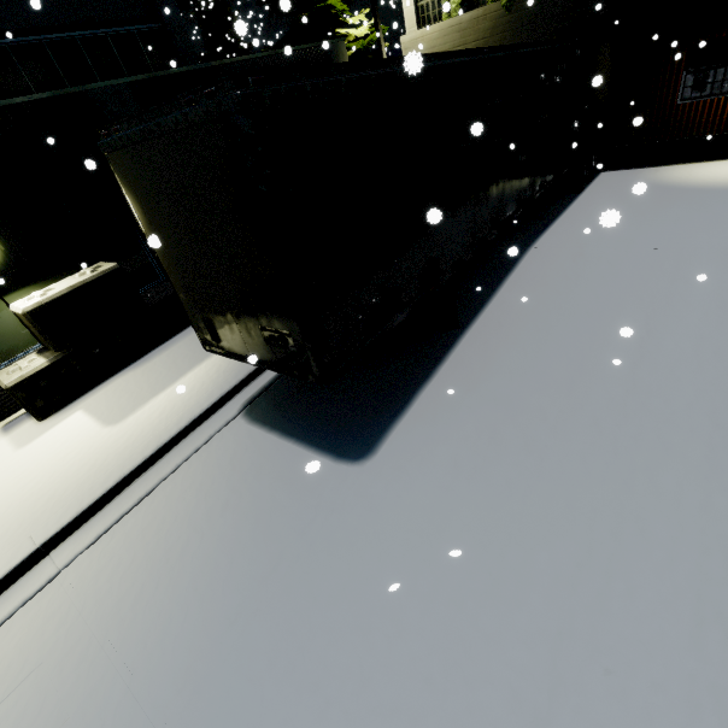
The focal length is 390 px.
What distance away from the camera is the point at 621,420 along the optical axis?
471cm

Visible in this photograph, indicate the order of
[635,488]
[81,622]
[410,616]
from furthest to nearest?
1. [81,622]
2. [635,488]
3. [410,616]

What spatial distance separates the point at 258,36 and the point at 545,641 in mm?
47569

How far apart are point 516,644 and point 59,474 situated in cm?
683

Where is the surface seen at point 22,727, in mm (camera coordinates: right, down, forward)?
(-3229, 3441, 3636)

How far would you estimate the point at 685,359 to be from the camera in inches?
205

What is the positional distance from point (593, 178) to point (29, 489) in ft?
57.4

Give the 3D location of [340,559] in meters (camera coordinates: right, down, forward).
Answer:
(-0.26, 2.14, 4.17)

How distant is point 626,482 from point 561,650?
186cm

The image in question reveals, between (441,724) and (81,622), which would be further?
(81,622)

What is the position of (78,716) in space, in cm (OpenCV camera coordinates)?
(-267, 330, 359)

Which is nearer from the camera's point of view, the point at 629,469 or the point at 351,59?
the point at 629,469

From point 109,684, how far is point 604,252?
10254mm

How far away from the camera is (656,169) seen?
1305 cm

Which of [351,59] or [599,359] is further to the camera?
[351,59]

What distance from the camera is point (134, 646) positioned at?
3.99 meters

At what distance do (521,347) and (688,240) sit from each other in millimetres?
4778

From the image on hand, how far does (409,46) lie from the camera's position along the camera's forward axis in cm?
1547

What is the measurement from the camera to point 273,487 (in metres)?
5.22

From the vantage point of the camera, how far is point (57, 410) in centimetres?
778

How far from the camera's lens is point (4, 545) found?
5229 millimetres

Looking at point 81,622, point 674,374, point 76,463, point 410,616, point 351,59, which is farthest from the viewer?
point 351,59

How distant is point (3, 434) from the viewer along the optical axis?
764cm
